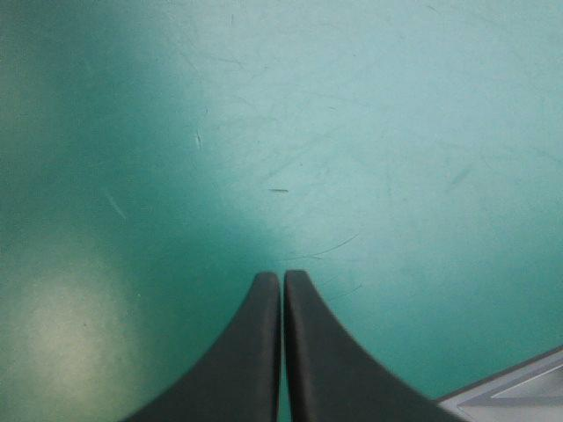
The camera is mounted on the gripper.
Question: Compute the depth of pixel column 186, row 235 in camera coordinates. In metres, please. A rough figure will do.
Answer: 0.23 metres

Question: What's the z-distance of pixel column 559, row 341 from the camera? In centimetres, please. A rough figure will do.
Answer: 23 centimetres

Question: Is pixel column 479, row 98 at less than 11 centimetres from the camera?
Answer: no

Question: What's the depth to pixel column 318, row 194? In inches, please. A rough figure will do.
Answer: 9 inches

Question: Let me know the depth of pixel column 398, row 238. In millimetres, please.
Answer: 235 millimetres

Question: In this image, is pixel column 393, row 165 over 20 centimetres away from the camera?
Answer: yes

